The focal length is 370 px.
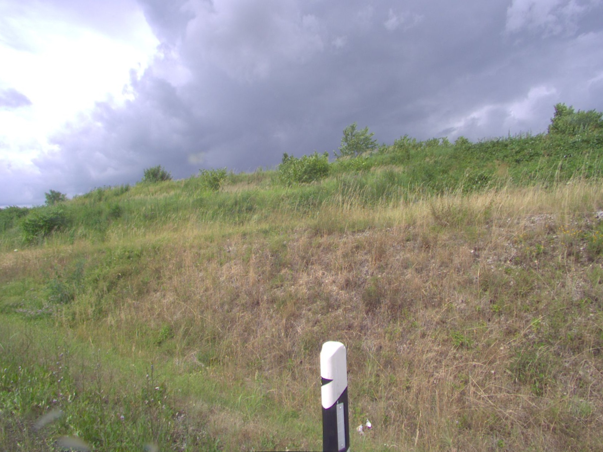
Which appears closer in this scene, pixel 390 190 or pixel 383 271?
pixel 383 271

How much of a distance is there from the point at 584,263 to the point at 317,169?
17144mm

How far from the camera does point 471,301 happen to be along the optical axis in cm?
517

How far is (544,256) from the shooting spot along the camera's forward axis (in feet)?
17.8

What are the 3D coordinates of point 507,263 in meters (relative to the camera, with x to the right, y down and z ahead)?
(3.00, 0.53, 5.53)

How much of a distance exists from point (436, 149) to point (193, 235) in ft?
52.0

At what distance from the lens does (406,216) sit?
824 centimetres

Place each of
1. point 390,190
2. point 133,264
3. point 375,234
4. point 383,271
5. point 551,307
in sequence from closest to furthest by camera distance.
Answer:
point 551,307, point 383,271, point 375,234, point 133,264, point 390,190

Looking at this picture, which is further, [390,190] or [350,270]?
[390,190]

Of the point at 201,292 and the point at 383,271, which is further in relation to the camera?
the point at 201,292

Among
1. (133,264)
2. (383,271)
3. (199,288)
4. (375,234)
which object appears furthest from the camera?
(133,264)

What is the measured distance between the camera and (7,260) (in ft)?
41.9

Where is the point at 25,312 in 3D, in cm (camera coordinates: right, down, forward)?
(-624, 189, 808)

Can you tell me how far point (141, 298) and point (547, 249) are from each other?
7.70m

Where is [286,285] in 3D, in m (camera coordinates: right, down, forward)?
(-0.29, 1.05, 6.73)

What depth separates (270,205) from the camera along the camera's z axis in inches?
670

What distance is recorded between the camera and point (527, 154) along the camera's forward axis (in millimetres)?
18226

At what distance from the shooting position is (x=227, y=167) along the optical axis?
1008 inches

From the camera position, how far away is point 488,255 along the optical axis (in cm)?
574

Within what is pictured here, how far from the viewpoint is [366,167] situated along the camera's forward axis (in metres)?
21.2

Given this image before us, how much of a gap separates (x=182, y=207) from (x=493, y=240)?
16.5 meters

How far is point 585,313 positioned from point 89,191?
45.2m

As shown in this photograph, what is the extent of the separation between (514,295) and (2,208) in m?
73.5
